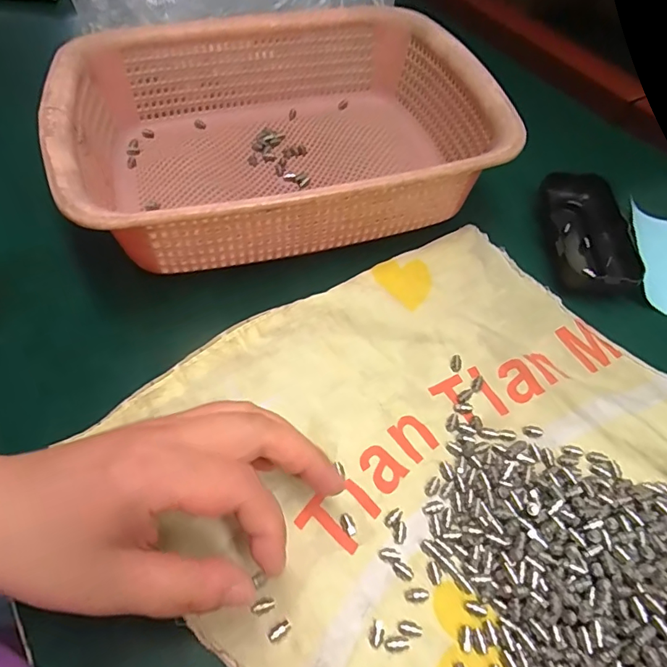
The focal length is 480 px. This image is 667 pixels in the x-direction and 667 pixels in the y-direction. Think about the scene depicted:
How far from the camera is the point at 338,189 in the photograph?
0.880ft

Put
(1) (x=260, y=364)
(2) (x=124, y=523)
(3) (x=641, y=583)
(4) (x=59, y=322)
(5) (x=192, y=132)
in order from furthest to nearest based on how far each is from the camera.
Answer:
(5) (x=192, y=132)
(4) (x=59, y=322)
(1) (x=260, y=364)
(3) (x=641, y=583)
(2) (x=124, y=523)

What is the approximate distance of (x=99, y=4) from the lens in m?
0.497

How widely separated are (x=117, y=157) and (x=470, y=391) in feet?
1.011

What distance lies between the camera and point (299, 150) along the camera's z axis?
40.1cm

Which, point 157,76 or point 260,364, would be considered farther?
point 157,76

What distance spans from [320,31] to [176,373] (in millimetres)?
306

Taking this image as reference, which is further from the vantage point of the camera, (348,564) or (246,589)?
(348,564)

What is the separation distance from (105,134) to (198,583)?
1.045 ft

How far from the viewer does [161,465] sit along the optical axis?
17.5 centimetres

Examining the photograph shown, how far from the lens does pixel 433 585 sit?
0.751 ft

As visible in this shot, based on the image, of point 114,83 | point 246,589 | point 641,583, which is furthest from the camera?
point 114,83

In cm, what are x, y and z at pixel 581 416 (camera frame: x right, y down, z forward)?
(14.4, 4.8, 28.0)

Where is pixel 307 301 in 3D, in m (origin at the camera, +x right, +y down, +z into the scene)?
(-0.016, -0.020, 0.298)

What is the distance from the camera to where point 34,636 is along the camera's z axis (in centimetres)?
20.5

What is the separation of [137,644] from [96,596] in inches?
2.20

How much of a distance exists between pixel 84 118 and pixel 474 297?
0.289 m

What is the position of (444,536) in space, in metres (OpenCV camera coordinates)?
(0.055, 0.101, 0.239)

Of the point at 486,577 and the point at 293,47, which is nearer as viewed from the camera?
the point at 486,577

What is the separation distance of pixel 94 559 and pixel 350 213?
224mm

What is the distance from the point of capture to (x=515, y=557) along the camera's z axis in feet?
0.741

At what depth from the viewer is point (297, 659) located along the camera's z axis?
0.209 metres

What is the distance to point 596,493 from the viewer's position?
0.820ft
